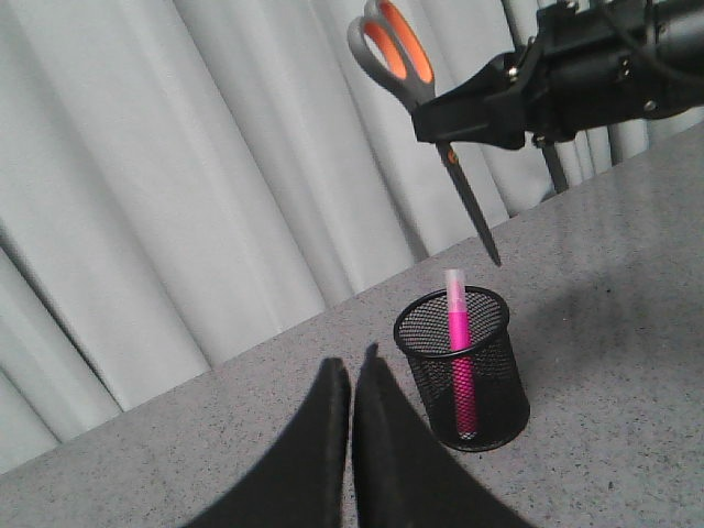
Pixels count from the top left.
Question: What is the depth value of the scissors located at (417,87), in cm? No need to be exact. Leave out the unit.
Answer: 35

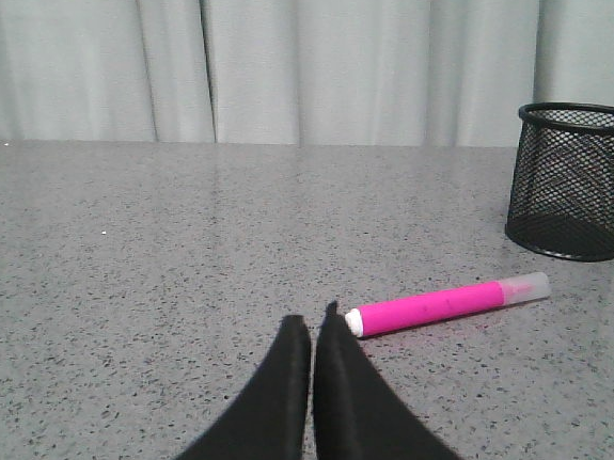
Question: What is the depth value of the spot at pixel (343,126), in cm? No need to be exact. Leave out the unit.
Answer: 67

